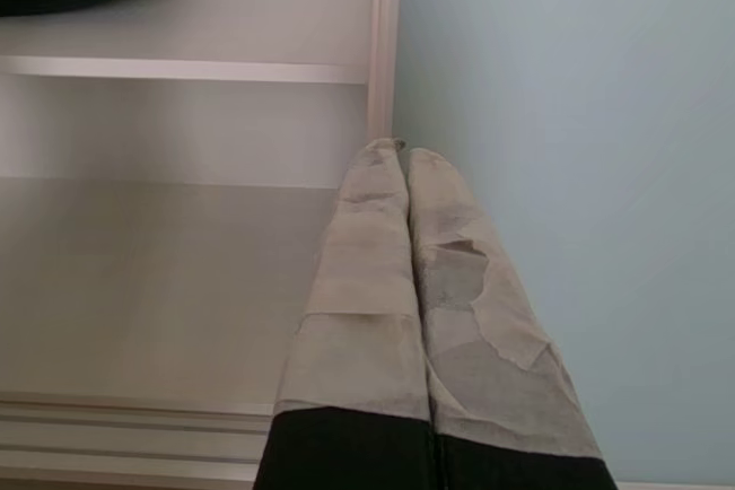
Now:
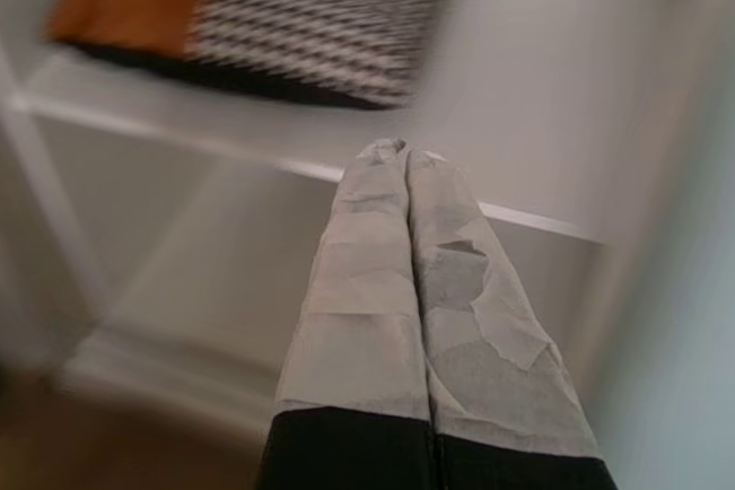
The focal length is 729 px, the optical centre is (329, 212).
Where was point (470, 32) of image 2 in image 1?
out of view
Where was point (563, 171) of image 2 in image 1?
[327, 25]
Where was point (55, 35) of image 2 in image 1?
out of view
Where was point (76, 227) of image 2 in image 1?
out of view
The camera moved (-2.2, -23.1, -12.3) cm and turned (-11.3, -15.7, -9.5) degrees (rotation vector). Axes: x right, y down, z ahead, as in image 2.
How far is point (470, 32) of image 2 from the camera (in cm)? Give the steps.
Same point in image 1: out of view, so can't triangulate
Estimated depth ≈ 86.9 cm
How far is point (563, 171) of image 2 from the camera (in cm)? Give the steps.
Same point in image 1: (327, 25)
Lens distortion: small
Corrected for the turn = (327, 25) rotated by (11.3, 15.7, 9.5) degrees = (588, -131)
Disparity in y = -131 − 171 = -302 px
Pixels from centre = -131 − 212 = -343 px
Depth = (focal length × move down − pixels from centre × move ahead) / disparity = (729 × (-23.1) − (-343) × (-12.3)) / (-302) = (-16839.9 − 4218.9) / (-302) = -21058.8 / (-302) = 69.7 cm
